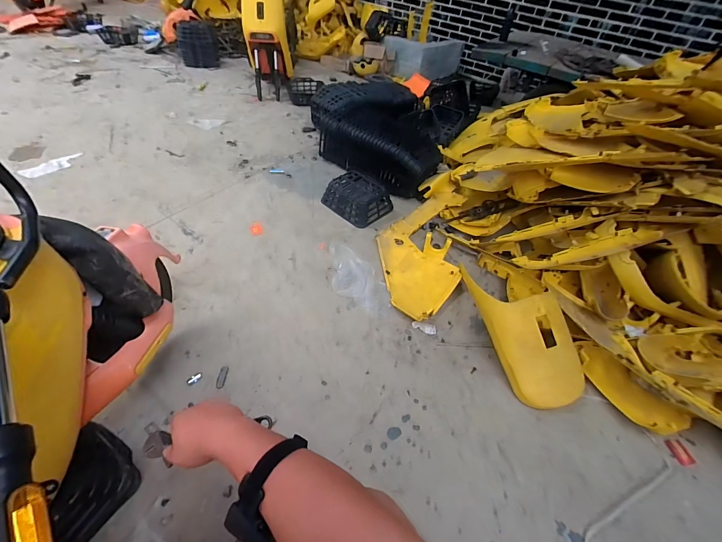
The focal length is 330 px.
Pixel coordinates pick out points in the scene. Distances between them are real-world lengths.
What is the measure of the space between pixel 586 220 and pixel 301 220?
3.861 feet

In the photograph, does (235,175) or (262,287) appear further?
(235,175)

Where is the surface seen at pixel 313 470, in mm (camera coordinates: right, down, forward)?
(-51, 214, 353)

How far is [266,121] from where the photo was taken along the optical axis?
89.94 inches

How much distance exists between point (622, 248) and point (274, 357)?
4.463 feet

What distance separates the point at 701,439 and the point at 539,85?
7.407 feet

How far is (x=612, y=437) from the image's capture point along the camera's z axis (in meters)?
1.022

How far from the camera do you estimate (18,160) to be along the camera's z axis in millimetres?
1696

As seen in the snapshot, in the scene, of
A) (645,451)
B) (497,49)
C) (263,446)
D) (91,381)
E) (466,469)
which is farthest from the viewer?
(497,49)

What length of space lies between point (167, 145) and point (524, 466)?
2314 millimetres

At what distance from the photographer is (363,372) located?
1.076 metres

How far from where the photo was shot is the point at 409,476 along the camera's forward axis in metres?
0.875

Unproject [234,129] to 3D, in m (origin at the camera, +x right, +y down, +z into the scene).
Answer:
(-0.835, -0.930, 2.166)

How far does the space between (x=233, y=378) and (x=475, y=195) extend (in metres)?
1.463

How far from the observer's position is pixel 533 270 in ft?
4.530

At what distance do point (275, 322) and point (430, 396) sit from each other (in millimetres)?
575

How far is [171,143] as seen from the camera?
1981 mm

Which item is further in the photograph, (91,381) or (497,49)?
(497,49)

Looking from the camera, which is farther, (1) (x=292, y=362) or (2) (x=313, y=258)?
(2) (x=313, y=258)

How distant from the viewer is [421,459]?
91.0 cm

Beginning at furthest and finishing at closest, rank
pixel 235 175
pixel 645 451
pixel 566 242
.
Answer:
1. pixel 235 175
2. pixel 566 242
3. pixel 645 451

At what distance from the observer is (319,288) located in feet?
4.266

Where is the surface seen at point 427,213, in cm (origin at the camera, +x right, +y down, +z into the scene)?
(33.6, -29.0, 166.0)
